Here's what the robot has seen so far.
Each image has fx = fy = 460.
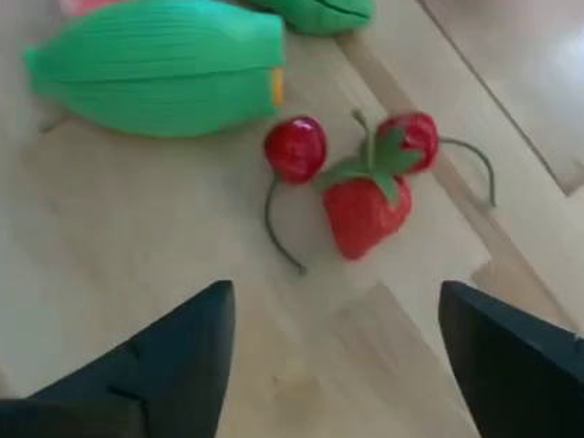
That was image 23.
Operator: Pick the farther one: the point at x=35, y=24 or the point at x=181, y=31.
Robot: The point at x=35, y=24
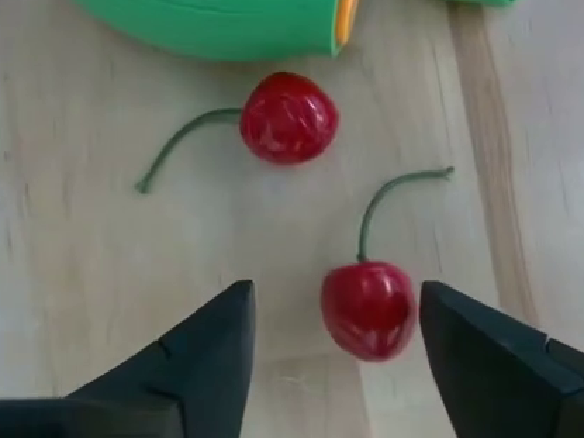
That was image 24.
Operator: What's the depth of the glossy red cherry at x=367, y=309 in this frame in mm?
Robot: Around 116 mm
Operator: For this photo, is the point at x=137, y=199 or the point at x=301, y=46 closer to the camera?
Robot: The point at x=301, y=46
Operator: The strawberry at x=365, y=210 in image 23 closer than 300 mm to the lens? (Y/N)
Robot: Y
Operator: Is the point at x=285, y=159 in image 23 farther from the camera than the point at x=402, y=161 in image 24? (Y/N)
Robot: Y
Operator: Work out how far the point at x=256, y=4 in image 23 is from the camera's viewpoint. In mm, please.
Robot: Around 192 mm
